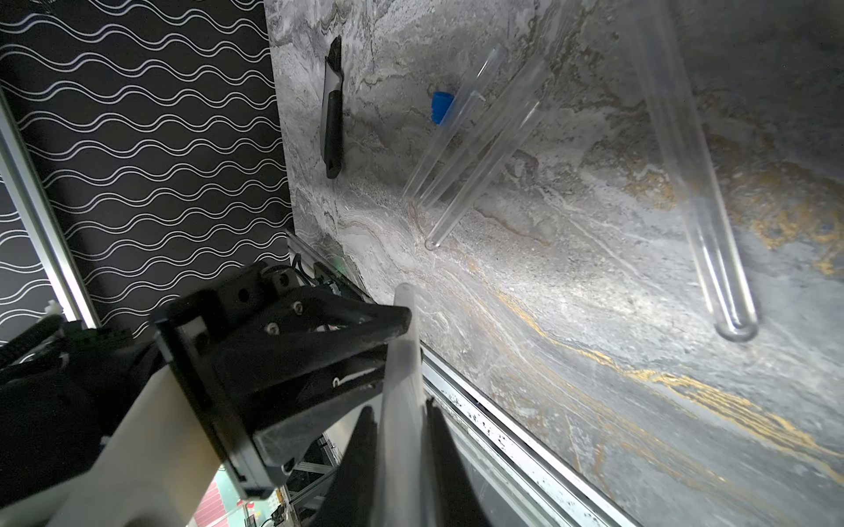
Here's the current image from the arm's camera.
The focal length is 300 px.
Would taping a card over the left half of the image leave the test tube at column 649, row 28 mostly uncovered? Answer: Yes.
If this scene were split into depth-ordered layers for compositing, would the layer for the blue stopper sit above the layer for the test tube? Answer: No.
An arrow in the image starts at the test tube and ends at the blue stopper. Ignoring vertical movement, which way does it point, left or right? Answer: Left.
